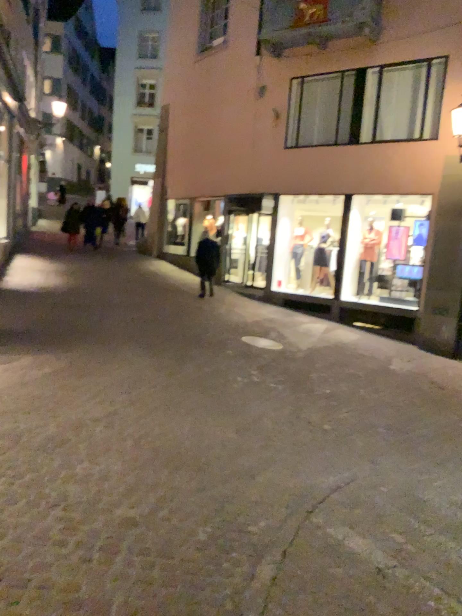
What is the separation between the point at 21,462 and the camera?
310cm

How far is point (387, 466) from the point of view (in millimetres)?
4391

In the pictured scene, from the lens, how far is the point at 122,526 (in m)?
2.57

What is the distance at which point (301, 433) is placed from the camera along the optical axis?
15.5 ft

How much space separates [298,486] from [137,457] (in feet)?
3.66

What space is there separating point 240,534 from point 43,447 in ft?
4.71

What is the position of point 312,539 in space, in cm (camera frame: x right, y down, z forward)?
(45, 129, 281)

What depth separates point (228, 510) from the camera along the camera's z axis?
297cm

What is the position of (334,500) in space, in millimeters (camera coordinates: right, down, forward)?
(689, 1315, 3420)

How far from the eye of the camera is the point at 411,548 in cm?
289

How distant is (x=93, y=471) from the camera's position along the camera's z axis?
3125 millimetres

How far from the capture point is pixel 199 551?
2486 millimetres

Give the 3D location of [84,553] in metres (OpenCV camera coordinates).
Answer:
(-0.65, 1.12, 2.30)

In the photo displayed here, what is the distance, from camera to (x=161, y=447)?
3695 mm
